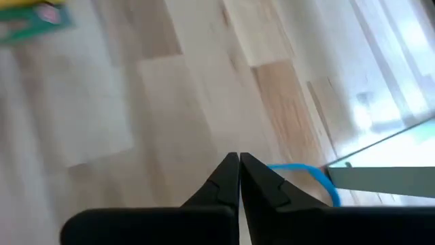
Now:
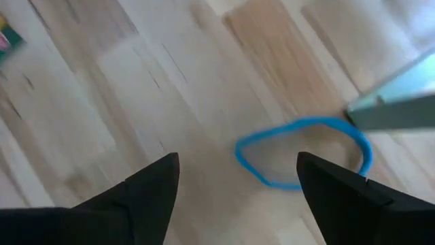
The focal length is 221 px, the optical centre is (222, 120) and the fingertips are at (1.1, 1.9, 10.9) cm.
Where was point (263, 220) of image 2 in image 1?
out of view
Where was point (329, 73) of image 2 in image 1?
[319, 136]
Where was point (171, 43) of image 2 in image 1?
[207, 72]
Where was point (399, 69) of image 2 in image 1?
[362, 148]
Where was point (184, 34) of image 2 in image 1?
[220, 69]
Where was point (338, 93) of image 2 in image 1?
[322, 153]
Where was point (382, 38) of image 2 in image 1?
[355, 123]
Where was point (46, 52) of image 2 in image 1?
[92, 41]
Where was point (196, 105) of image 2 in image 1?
[215, 131]
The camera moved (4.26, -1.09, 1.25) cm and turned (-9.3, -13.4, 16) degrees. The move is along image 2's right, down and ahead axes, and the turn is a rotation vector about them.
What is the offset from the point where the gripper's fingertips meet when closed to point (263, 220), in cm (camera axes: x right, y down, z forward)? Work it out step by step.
Same point in image 1: out of view, so can't triangulate
Depth by eye ~ 12.1 cm
Right of the camera = (x - centre x) * depth / focal length = (263 - 222) * 12.1 / 221 = 2.2 cm
Down from the camera = (y - centre y) * depth / focal length = (220 - 120) * 12.1 / 221 = 5.5 cm
From the fingertips = (right, down, depth) - fingertips = (2.2, 5.5, 12.1) - (1.1, 1.9, 10.9) = (1.1, 3.6, 1.2) cm
If I closed now, would that point be between the fingertips? no
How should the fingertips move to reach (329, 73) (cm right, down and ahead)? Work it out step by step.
Same point in image 1: (319, 136)
Lens distortion: small
Corrected for the turn = (319, 136) rotated by (9.3, 13.4, -16) degrees = (386, 60)
Disparity in x = 386 - 329 = 57 px
Pixels from centre = 386 - 222 = 164 px
Depth = (focal length * move right - pixels from centre * move ahead) / disparity = (221 * 4.26 - 164 * 1.25) / 57 = (941.46 - 205) / 57 = 736.46 / 57 = 12.9 cm
Right of the camera = (x - centre x) * depth / focal length = (329 - 222) * 12.9 / 221 = 6.2 cm
Down from the camera = (y - centre y) * depth / focal length = (73 - 120) * 12.9 / 221 = -2.7 cm
From the fingertips = (right, down, depth) - fingertips = (6.2, -2.7, 12.9) - (1.1, 1.9, 10.9) = (5.1, -4.6, 2.0) cm
If I closed now, would that point be between the fingertips? no
